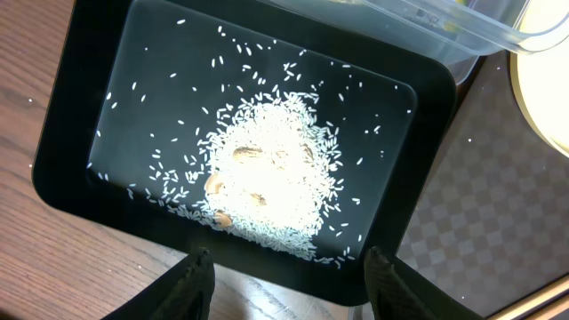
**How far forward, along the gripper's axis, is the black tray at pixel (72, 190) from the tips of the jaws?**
12.4 cm

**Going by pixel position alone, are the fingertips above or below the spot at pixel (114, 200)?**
Below

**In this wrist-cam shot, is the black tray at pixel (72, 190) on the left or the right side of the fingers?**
Left

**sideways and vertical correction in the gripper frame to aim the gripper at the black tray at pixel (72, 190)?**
Left 17.2 cm; down 5.0 cm

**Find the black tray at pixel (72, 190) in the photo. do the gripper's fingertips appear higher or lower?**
Lower

